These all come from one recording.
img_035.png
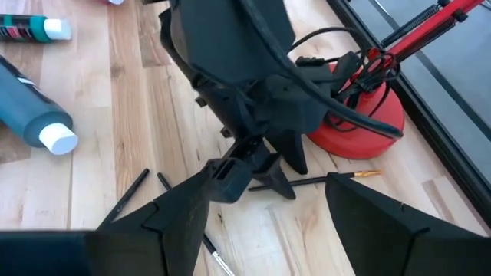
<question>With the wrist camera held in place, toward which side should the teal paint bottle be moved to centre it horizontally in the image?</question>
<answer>Right.</answer>
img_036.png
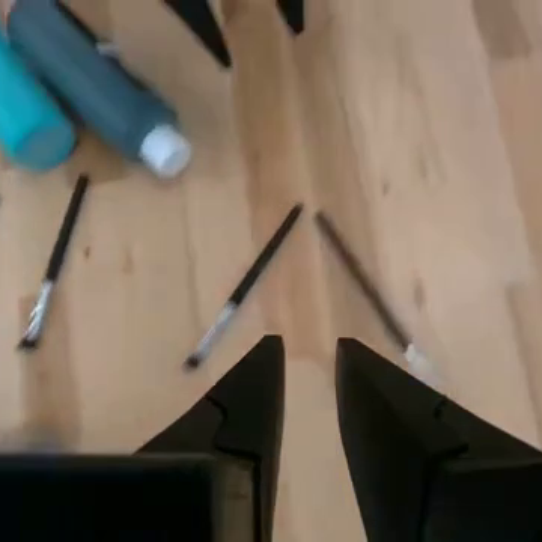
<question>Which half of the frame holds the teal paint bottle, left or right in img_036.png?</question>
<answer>Left.</answer>
